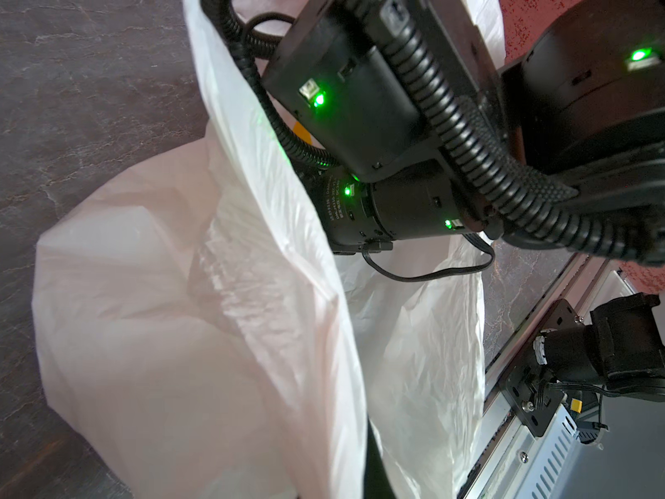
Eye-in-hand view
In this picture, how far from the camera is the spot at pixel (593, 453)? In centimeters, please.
The range from the camera to the spot at pixel (593, 453) is 34.1 cm.
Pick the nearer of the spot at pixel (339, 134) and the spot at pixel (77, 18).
Between the spot at pixel (339, 134) and the spot at pixel (77, 18), the lens is nearest to the spot at pixel (339, 134).
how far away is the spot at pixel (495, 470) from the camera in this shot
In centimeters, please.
From the viewpoint of this photo, the spot at pixel (495, 470) is 29.3 cm away.
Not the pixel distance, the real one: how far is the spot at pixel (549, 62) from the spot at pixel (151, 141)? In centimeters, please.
Between the spot at pixel (549, 62) and the spot at pixel (151, 141), the distance is 34.1 cm.
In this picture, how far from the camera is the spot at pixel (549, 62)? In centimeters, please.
Seen from the camera, the spot at pixel (549, 62) lies at a depth of 9.9 cm.
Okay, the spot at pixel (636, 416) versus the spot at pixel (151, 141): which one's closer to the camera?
Comparing the spot at pixel (636, 416) and the spot at pixel (151, 141), the smaller distance from the camera belongs to the spot at pixel (151, 141).
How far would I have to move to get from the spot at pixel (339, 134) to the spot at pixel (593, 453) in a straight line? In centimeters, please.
Between the spot at pixel (339, 134) and the spot at pixel (593, 453), the distance is 49.8 cm.
